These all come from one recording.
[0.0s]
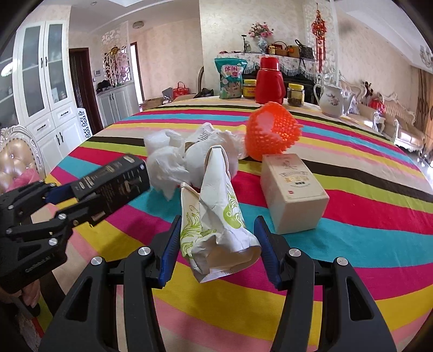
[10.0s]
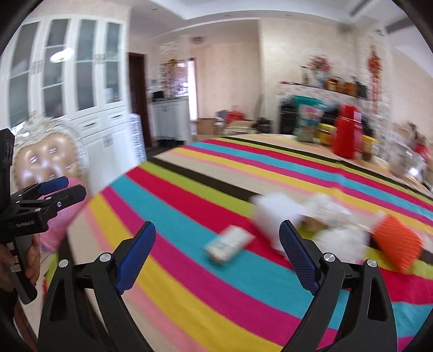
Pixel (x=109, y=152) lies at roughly 160.2 cm from the camera.
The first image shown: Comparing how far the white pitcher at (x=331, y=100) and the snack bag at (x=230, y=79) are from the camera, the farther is the snack bag.
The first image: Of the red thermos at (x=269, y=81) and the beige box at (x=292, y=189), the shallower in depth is the beige box.
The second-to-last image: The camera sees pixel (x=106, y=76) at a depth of 250.0 cm.
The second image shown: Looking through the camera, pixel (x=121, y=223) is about 29.0 cm away.
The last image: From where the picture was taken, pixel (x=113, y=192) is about 39.4 cm away.
